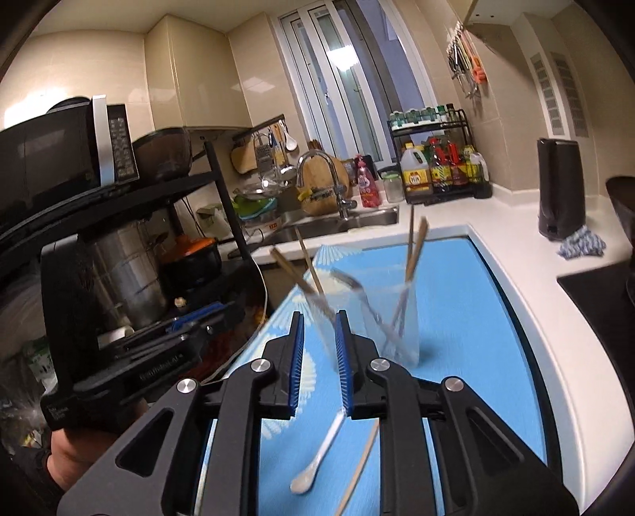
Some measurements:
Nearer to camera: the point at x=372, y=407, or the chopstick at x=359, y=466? point at x=372, y=407
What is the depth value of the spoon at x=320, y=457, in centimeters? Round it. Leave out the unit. 23
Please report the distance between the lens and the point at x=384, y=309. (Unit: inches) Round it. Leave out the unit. 12
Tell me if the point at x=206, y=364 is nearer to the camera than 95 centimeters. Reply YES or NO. YES
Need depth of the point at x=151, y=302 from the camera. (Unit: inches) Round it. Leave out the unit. 24
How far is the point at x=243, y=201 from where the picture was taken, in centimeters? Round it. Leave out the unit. 128
